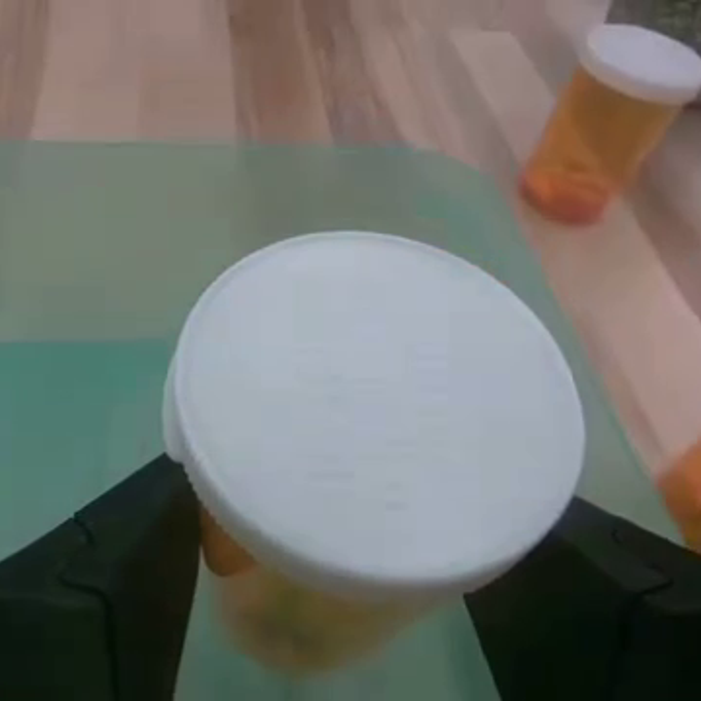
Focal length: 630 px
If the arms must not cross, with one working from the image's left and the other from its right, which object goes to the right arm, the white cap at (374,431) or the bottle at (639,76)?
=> The bottle
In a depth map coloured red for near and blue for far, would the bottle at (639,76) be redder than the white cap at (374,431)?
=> No
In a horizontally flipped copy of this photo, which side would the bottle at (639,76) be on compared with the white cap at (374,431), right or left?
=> Left
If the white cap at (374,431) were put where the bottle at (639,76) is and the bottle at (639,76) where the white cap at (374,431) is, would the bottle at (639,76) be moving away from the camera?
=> No
